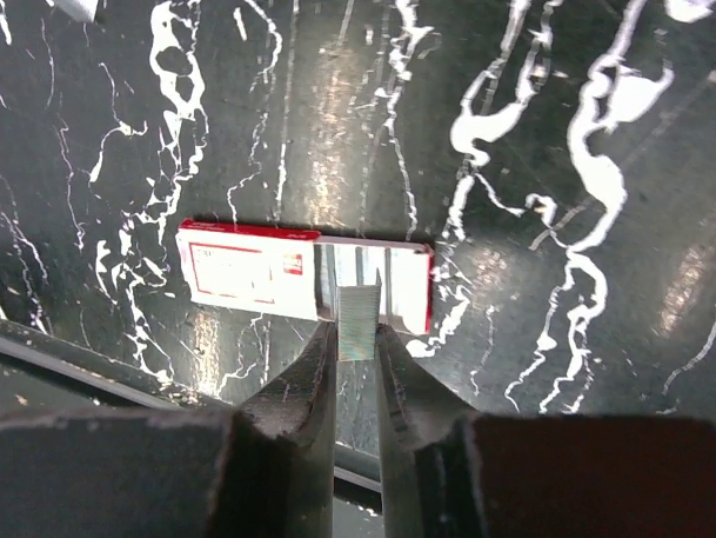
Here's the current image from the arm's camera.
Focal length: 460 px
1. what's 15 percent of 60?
9
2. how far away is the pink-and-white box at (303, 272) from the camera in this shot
20.2 centimetres.
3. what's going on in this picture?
a dark two-fingered gripper holds a small thin grayish piece over an open red and white box on a black marble-look surface with white veins.
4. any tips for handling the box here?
hold it gently by its sides so it doesn't get crushed or spill what's inside.
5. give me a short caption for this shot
gripper at work above black marble
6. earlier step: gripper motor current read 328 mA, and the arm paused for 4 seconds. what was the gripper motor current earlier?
328 mA
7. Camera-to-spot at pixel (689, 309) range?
16.9 centimetres.
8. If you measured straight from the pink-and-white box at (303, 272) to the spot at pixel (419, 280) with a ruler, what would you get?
5.1 centimetres.
